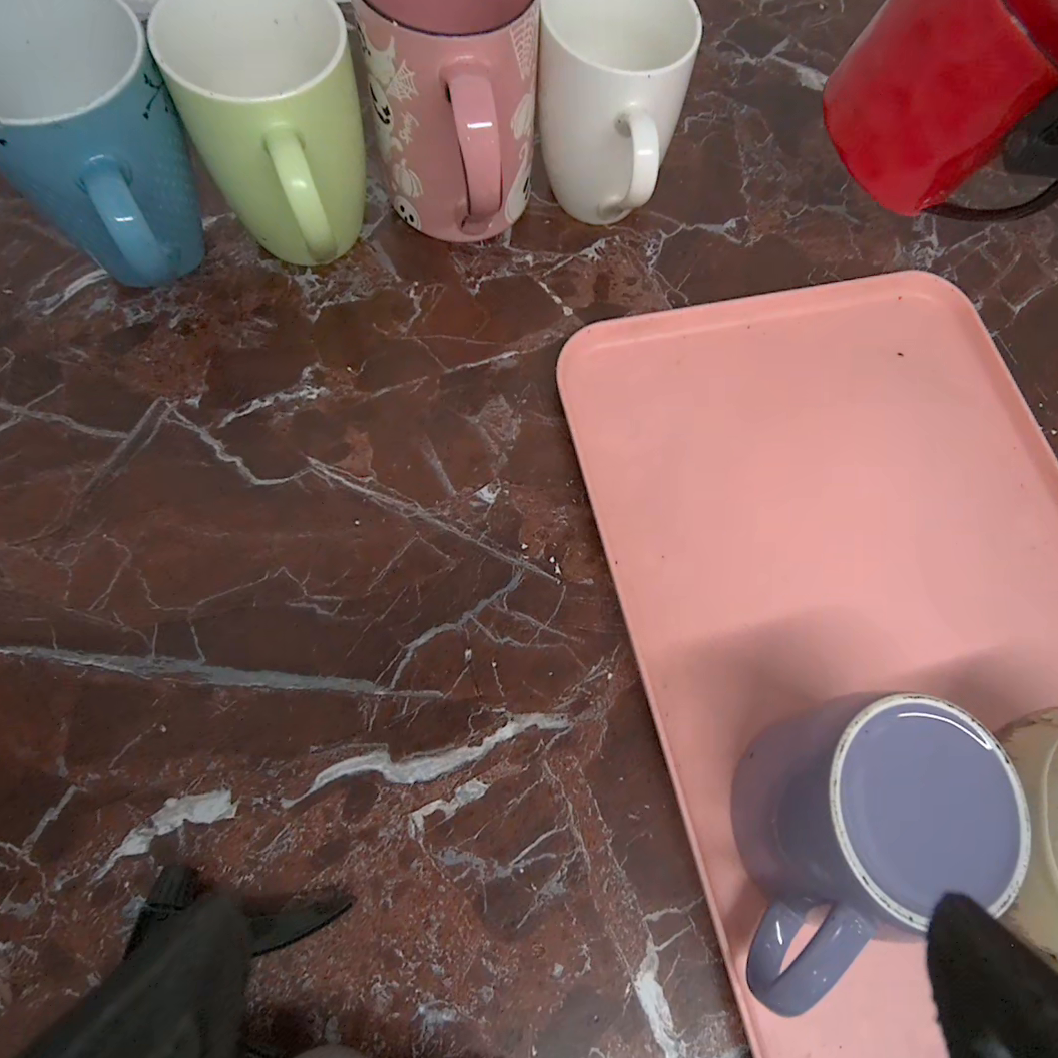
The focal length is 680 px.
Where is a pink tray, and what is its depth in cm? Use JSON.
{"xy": [849, 532], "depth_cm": 36.6}
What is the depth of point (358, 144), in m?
0.34
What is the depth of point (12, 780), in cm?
27.8
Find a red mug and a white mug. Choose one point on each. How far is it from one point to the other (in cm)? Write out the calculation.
Red mug: at (962, 51), depth: about 28.0 cm
White mug: at (621, 14), depth: about 36.2 cm
Difference in the image plane: about 15.8 cm
Depth difference = 36.2 - 28.0 = 8.2 cm
Total distance = sqrt(difference in the image plane^2 + depth difference^2) = sqrt(15.8^2 + 8.2^2) = 17.8 cm
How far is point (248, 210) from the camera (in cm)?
34.0
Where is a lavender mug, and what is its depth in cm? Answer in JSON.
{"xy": [875, 790], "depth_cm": 23.3}
